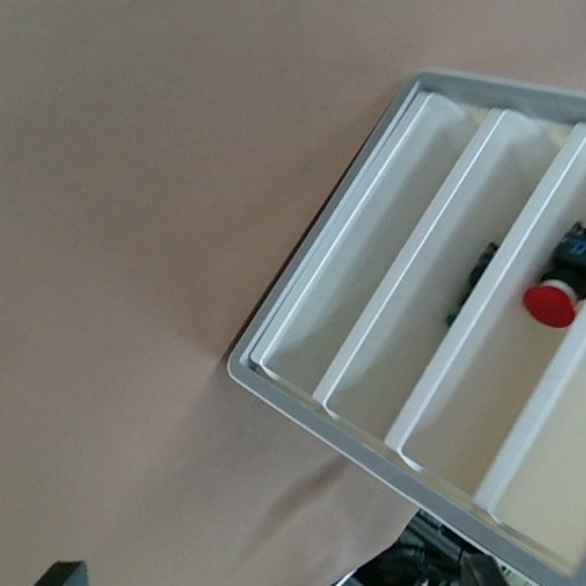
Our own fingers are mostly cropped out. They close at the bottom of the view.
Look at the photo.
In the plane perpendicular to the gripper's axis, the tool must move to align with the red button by seventeen centimetres to the right and six centimetres up.
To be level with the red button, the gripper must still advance twenty-eight centimetres.
